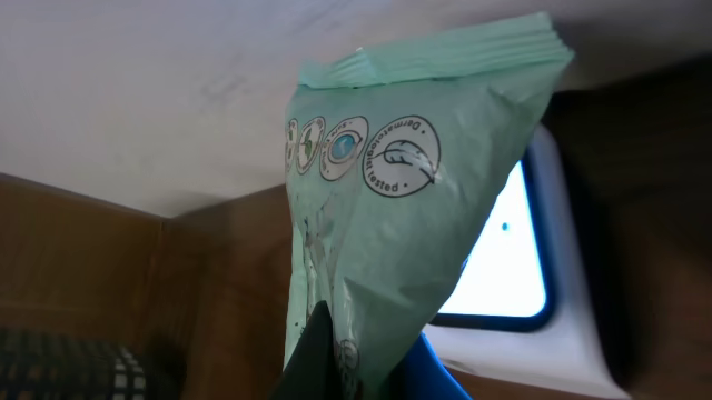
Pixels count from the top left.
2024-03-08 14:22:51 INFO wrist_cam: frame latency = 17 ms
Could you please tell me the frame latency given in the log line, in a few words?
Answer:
17 ms
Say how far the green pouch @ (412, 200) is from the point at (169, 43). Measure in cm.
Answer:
roughly 24.6 centimeters
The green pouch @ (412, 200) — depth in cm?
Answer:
roughly 7.4 centimeters
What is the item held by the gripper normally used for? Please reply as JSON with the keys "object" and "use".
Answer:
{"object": "sealed packet", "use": "holding and protecting a product until it is opened"}
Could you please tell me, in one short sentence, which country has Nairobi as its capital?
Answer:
Nairobi is the capital of Kenya.
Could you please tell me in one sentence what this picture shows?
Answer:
A gripper is holding a pale green packet with round printed symbols, in front of a white item with a bright, dark-edged panel and some blurry brown surfaces.
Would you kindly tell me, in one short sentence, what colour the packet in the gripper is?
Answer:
The packet is pale green.
